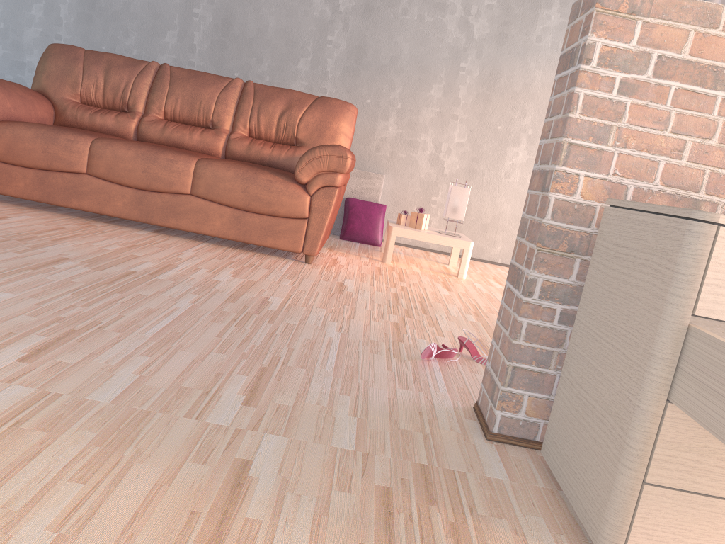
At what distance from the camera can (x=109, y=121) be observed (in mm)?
3851

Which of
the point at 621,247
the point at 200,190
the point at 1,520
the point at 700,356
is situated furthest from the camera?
the point at 200,190

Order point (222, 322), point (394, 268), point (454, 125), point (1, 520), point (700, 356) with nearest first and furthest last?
point (1, 520)
point (700, 356)
point (222, 322)
point (394, 268)
point (454, 125)

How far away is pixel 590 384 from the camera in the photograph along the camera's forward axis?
124cm

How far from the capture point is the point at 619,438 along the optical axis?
107 centimetres

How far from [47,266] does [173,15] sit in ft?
10.7

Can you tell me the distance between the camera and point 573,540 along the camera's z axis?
3.70 feet

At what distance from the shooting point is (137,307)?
2005mm

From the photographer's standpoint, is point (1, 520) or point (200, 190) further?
point (200, 190)

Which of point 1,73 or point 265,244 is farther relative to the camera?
point 1,73

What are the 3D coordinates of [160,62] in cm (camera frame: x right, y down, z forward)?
(-158, -164, 491)

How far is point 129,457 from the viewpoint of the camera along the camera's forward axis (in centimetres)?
111

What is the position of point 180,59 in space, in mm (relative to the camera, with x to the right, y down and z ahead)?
(-1424, -1656, 4903)

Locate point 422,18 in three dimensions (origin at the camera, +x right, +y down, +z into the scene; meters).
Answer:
(0.46, -1.94, 4.81)

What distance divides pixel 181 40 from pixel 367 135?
1.62m

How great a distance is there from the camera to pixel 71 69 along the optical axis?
3.93 meters

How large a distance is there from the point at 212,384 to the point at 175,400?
14 cm

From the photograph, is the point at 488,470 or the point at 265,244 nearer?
the point at 488,470

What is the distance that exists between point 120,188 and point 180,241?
429 mm

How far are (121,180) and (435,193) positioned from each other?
8.32 feet

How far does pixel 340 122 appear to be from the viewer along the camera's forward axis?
398 centimetres

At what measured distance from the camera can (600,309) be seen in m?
1.26

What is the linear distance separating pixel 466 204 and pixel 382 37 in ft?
5.39
